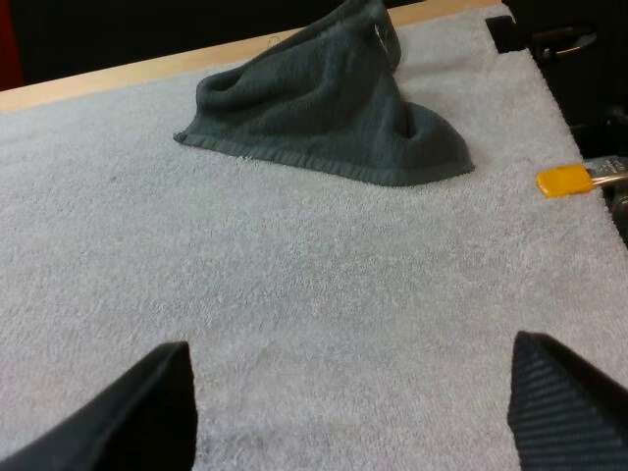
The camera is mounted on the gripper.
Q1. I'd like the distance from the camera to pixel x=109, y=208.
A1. 0.518 metres

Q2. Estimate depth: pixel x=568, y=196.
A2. 0.425 metres

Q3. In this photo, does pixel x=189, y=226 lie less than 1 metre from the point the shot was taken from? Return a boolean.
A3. true

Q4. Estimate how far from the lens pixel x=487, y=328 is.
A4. 0.368 metres

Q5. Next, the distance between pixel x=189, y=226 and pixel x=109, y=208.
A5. 0.083 metres

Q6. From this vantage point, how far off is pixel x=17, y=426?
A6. 0.403 metres

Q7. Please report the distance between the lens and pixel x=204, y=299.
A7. 0.440 metres

